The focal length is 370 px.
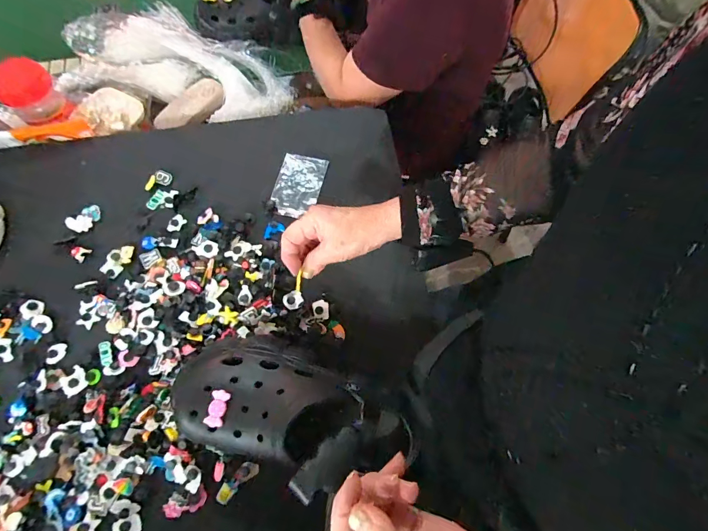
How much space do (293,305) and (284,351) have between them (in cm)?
8.6

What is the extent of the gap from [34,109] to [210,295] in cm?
52.2

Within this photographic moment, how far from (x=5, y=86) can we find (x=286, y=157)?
500 mm

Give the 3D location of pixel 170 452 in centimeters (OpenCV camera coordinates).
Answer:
(-21.3, 21.9, 43.9)

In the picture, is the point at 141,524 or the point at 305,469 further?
the point at 141,524

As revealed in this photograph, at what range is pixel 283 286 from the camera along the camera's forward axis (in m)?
0.520

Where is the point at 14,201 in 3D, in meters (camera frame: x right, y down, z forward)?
(-0.515, -0.098, 0.588)

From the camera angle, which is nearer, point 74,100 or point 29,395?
point 29,395

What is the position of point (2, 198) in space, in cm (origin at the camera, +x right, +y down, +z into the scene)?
(-53.4, -10.1, 58.9)

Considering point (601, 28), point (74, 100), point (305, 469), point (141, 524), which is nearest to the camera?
point (305, 469)

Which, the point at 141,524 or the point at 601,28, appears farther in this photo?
the point at 601,28

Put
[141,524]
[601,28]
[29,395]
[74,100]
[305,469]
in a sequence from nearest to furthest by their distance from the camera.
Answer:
[305,469] → [141,524] → [29,395] → [74,100] → [601,28]

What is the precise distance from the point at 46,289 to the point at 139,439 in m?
0.254

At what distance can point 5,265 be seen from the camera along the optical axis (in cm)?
54.3

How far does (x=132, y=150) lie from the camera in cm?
61.0

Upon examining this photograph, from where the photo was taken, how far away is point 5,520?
1.405 ft

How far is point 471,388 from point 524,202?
0.667ft

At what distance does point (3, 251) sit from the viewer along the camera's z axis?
1.808 feet

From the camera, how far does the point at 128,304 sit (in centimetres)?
51.2

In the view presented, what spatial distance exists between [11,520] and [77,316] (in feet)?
0.768

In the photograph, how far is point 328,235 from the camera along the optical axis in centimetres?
38.9

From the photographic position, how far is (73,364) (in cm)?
49.8

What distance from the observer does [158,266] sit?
535 mm
